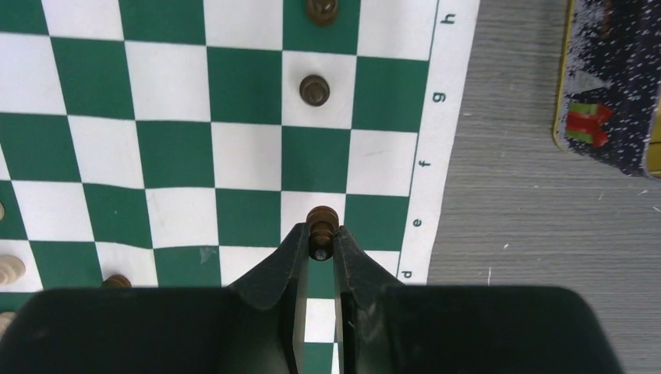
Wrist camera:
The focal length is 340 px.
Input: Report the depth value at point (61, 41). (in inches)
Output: 6.3 inches.
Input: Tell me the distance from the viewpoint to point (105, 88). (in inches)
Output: 6.6 inches.
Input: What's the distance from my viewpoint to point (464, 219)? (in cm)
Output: 20.5 centimeters.
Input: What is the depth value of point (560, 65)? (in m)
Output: 0.175 meters.
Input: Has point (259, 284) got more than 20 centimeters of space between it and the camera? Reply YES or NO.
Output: NO.
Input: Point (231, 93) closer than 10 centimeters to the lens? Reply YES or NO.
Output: NO.
